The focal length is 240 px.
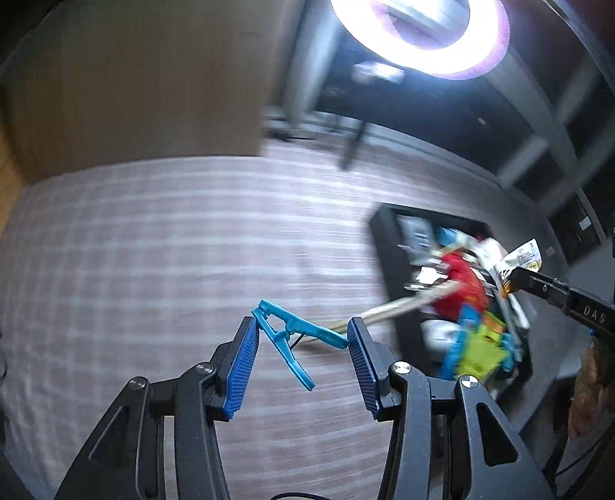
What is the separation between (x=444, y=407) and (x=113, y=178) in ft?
1.426

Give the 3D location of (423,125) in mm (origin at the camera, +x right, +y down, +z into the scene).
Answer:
(329, -370, 520)

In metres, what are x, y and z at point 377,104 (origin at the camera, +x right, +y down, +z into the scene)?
(0.170, -0.360, 0.446)

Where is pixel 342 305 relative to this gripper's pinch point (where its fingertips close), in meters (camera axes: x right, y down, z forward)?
(0.043, 0.017, 0.134)

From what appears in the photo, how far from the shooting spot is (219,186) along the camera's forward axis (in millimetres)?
299

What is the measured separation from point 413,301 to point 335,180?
8.67 inches

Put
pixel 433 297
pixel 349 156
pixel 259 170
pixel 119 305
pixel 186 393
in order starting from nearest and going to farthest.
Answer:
1. pixel 186 393
2. pixel 119 305
3. pixel 433 297
4. pixel 259 170
5. pixel 349 156

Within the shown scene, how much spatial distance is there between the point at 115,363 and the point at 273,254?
0.221 meters

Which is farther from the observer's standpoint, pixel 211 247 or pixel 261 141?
pixel 261 141

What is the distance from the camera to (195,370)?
0.246 feet

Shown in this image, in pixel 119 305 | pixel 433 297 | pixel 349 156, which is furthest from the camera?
pixel 349 156

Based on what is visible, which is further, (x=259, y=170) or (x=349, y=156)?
(x=349, y=156)

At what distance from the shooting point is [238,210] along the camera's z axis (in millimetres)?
288

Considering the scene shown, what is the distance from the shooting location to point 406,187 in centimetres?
41.0

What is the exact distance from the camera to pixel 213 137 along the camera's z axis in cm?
31.7

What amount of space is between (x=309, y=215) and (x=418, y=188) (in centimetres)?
26.2

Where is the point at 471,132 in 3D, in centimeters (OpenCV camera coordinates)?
(54.2, -41.4, 54.3)

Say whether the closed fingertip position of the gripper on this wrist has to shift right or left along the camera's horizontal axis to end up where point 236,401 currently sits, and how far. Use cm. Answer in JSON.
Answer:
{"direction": "left", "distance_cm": 2.5}

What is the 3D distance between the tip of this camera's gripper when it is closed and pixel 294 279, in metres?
0.135

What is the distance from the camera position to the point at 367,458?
184 millimetres

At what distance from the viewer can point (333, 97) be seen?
41.4cm

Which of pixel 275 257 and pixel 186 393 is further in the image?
pixel 275 257

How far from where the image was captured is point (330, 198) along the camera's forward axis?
33.9 centimetres

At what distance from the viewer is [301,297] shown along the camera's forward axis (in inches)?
10.11

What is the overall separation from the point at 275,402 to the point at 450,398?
0.592ft

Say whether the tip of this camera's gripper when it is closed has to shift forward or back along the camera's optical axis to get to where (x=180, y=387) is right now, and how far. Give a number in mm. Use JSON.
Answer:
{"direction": "back", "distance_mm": 66}

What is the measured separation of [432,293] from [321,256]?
14.3 cm
